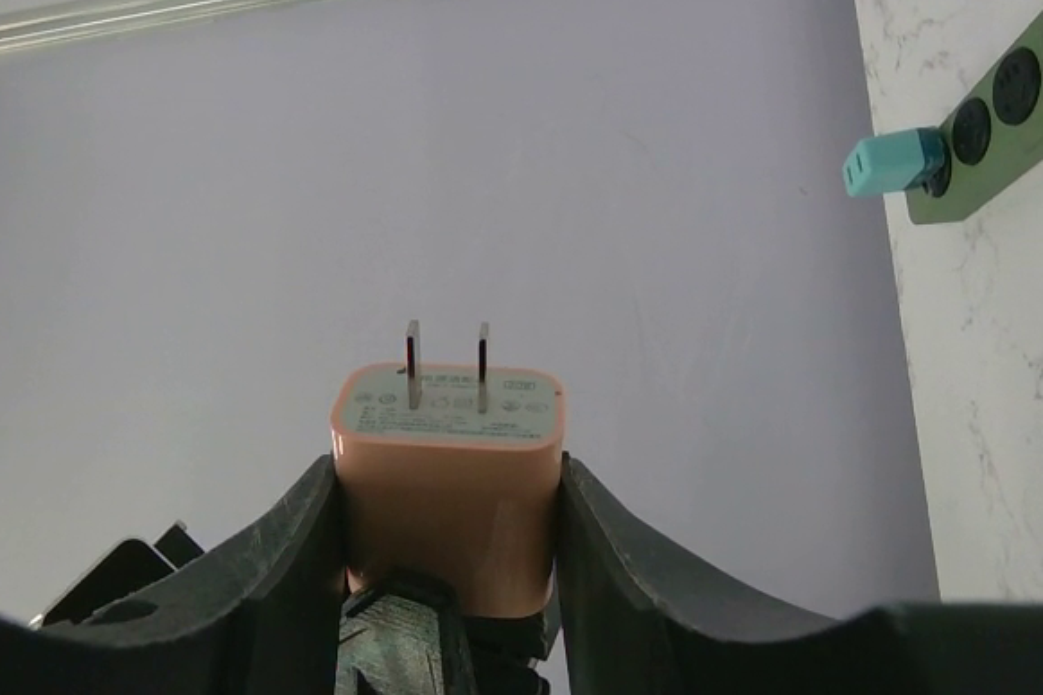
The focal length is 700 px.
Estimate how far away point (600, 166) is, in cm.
68.5
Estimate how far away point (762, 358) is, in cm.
64.5
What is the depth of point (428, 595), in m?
0.126
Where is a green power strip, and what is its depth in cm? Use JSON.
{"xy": [981, 171], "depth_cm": 39.9}
